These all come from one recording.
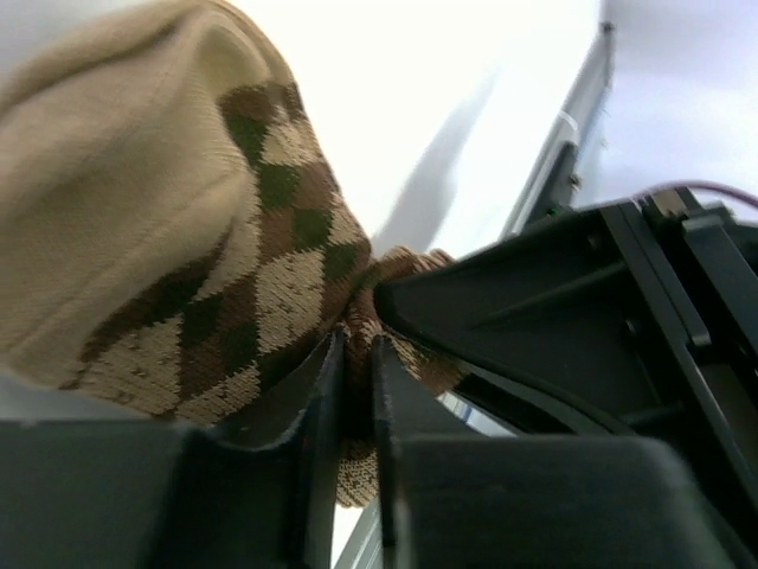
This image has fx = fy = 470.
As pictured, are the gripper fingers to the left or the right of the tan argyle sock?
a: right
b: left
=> a
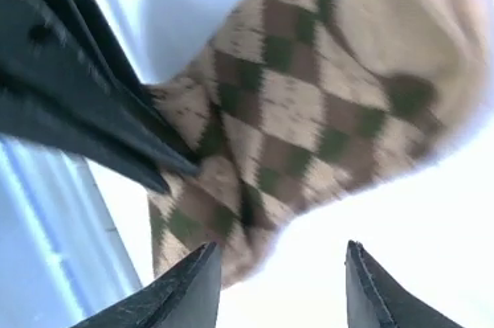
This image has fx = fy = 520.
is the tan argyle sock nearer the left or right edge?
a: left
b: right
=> b
